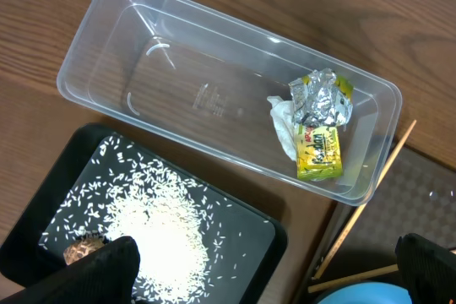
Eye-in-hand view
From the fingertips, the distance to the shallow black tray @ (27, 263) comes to 36 centimetres.
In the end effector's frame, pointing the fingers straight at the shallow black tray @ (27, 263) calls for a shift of 28 centimetres to the left and 18 centimetres down.
